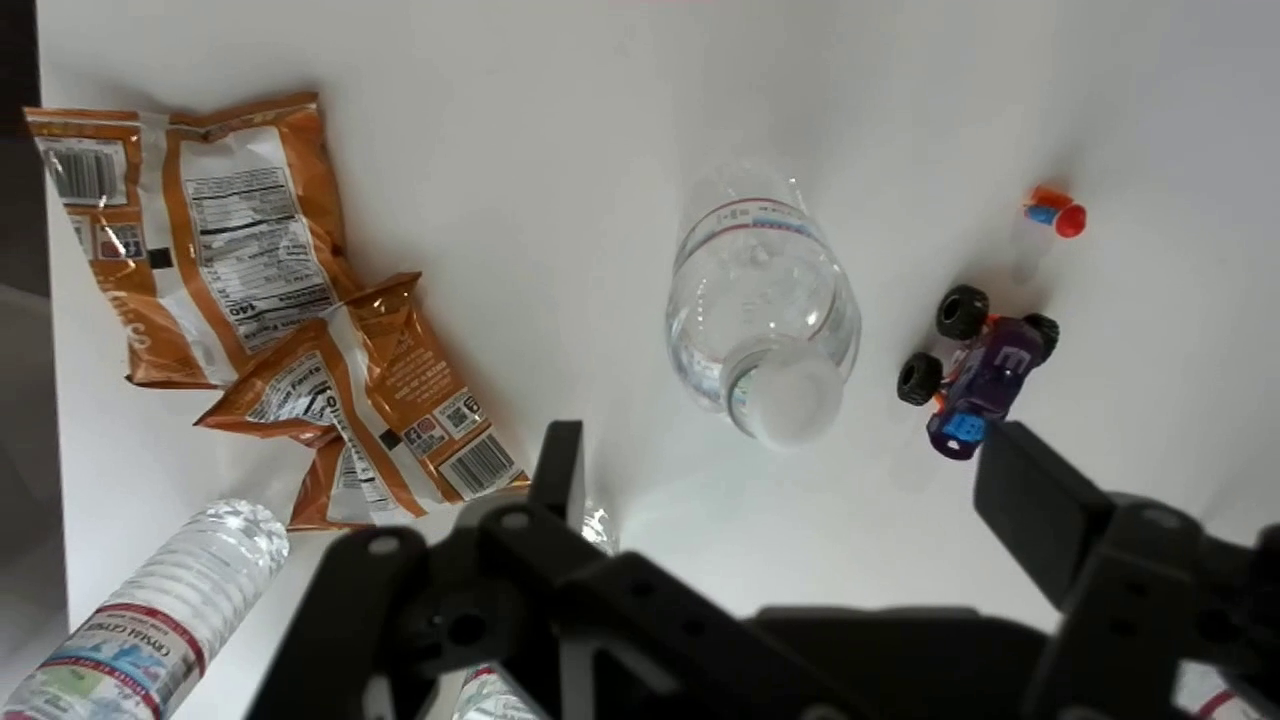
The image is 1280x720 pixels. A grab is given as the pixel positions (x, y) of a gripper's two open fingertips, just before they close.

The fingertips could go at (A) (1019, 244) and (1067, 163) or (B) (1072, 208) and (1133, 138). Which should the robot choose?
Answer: A

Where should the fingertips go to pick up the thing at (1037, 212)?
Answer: [[1021, 239], [1076, 171]]

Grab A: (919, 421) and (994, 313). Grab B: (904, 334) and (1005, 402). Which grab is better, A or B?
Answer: B

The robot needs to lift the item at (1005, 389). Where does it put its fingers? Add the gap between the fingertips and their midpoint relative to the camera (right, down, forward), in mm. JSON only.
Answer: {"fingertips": [[900, 422], [1030, 304]], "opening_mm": 85, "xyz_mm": [161, 1, 372]}

